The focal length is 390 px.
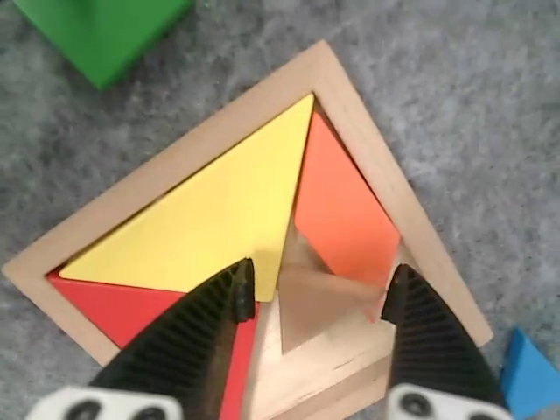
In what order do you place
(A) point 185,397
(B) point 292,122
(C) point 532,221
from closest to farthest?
(A) point 185,397 < (B) point 292,122 < (C) point 532,221

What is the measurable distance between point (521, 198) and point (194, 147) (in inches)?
4.34

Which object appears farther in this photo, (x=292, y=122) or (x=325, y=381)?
(x=325, y=381)

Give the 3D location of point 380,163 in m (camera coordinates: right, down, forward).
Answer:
(0.028, -0.014, 0.119)

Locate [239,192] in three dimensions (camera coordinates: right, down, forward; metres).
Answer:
(-0.015, -0.006, 0.119)

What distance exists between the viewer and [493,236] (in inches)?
5.53

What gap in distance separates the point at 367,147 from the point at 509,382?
0.117 meters

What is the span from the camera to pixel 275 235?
124mm

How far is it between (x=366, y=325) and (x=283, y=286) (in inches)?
1.58

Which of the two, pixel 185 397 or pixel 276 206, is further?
pixel 276 206

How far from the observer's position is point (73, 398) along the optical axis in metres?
0.071

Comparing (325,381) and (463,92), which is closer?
(463,92)

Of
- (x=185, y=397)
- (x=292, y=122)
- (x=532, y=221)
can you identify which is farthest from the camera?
(x=532, y=221)

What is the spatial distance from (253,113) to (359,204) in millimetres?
43

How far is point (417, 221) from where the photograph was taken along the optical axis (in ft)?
0.417

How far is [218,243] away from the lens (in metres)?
0.124

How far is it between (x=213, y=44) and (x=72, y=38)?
0.036m

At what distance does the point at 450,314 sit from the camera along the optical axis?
101mm

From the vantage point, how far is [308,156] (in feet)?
0.384

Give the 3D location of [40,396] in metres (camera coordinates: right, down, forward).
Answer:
(-0.096, 0.073, 0.153)

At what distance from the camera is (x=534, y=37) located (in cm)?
11.8

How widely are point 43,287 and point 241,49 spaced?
98 mm

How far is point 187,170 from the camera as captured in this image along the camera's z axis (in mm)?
117
